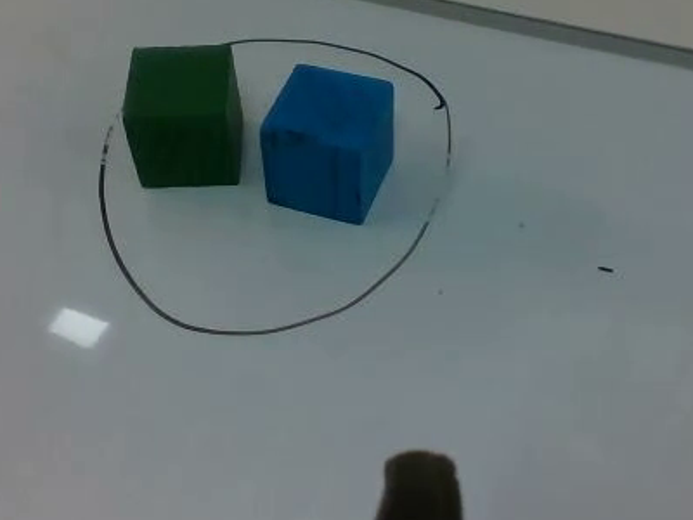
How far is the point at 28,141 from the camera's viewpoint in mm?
550

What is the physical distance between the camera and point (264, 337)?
1.523 feet

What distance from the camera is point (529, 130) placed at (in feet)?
1.793

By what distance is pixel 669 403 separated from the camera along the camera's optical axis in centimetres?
43.7

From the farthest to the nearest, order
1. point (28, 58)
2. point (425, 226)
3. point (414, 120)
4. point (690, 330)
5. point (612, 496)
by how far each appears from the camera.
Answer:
point (28, 58)
point (414, 120)
point (425, 226)
point (690, 330)
point (612, 496)

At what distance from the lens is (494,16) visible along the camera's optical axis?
0.608 metres

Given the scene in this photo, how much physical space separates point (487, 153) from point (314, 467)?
19.7 centimetres

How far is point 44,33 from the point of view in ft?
1.995

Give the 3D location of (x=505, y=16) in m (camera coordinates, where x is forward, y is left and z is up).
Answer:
(0.608, -0.091, 0.141)

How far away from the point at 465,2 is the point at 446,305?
0.230 meters

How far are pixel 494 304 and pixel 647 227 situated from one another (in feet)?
0.288

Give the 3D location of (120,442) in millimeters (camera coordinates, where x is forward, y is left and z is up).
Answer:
(432, 92, -74)

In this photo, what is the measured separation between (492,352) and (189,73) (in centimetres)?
19.5

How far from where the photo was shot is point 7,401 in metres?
0.446

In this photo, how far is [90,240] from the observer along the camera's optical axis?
1.656 feet

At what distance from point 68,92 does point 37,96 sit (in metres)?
0.017

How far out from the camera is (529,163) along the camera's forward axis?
0.531 m

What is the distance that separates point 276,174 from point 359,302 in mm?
74

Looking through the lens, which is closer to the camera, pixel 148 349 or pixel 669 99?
pixel 148 349

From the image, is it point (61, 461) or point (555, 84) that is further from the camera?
point (555, 84)

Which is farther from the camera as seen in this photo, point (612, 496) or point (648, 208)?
point (648, 208)

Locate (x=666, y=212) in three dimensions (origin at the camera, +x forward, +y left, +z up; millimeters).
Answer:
(507, -153, 23)

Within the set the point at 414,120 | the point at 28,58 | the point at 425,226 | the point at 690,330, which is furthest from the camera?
the point at 28,58
